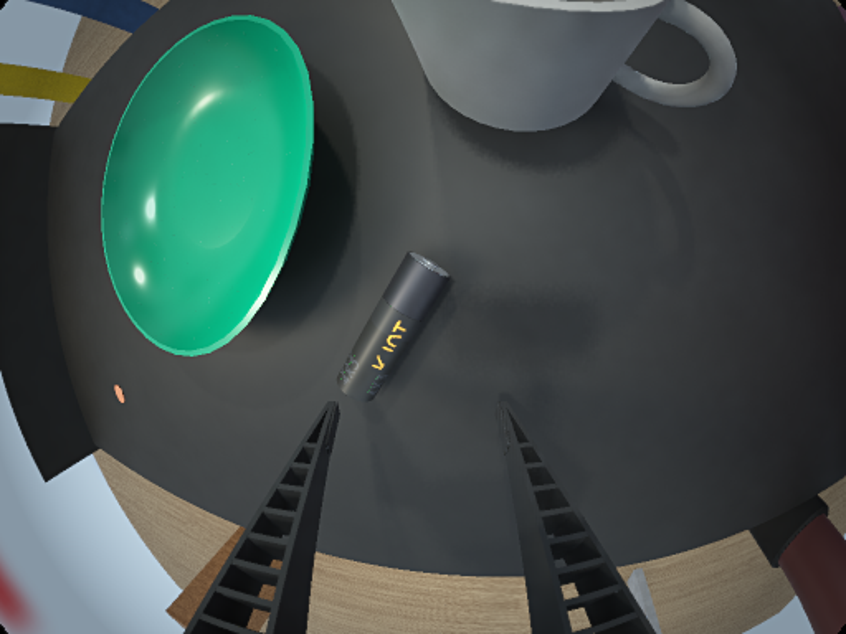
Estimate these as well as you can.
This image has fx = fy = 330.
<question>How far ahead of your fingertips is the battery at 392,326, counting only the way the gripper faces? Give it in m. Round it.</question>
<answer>0.02 meters</answer>
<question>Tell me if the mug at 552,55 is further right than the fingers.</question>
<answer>yep</answer>
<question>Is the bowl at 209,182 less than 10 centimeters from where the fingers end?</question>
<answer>nope</answer>
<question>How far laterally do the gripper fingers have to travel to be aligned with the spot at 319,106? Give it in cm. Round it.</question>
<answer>5 centimeters to the left</answer>
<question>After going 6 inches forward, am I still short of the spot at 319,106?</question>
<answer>nope</answer>
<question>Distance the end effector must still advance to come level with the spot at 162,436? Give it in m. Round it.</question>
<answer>0.05 meters</answer>
